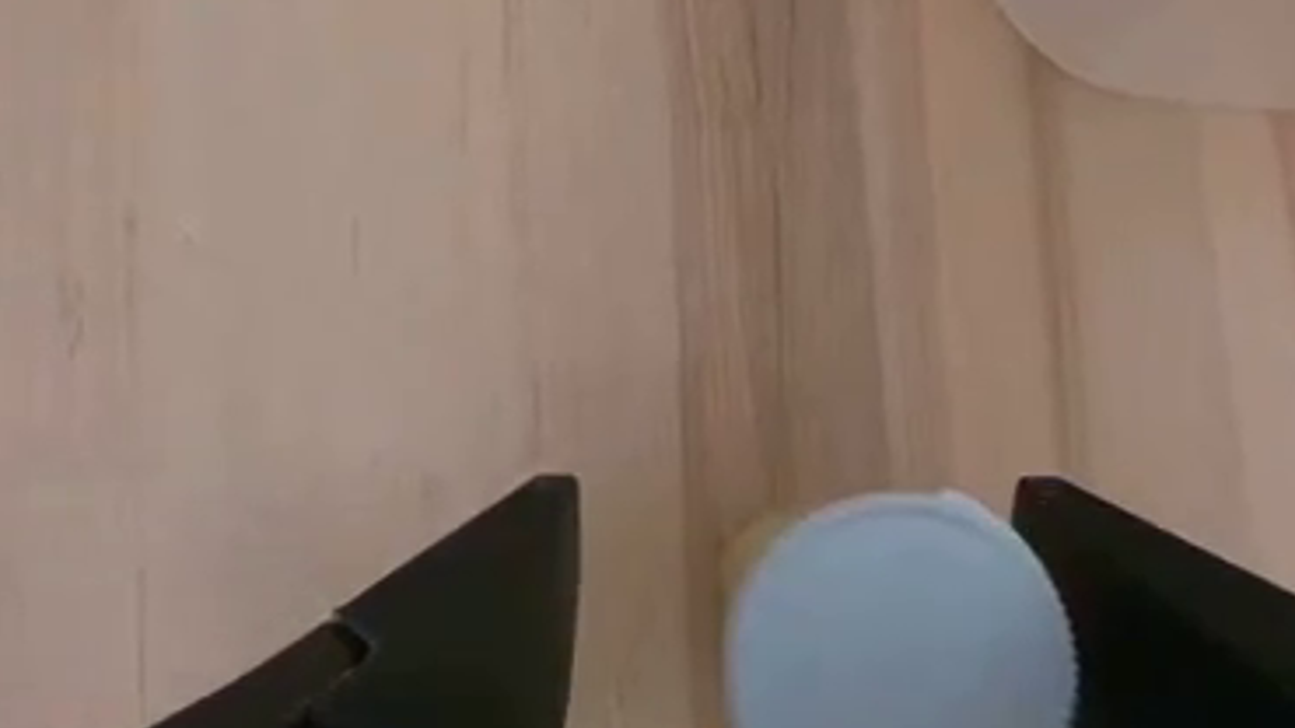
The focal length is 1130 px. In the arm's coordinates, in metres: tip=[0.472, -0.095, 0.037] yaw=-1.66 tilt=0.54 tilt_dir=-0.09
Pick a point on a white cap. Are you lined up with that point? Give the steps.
White cap: at (901, 652)
Where the gripper would land: (814, 511)
Gap right in the picture ≈ 0.003 m
Gap up in the picture ≈ -0.011 m
Picture right, in the arm's axes = (cos(yaw), sin(yaw)) = (cos(-1.66), sin(-1.66)) = (-0.089, -0.996)
Picture up, in the arm's axes = (-sin(yaw), cos(yaw)) = (0.996, -0.089)
Move = gap right × picture right + gap up × picture up = 0.003 × (-0.089, -0.996) + (-0.011) × (0.996, -0.089) = (-0.011, -0.002) m
Goal = tip + move = (0.472, -0.095) + (-0.011, -0.002) = (0.461, -0.097) m
Length of the move = √((-0.011)² + (-0.002)²) = 0.011 m
Lined up (within 0.02 m)? 0.011 < 0.02, so yes
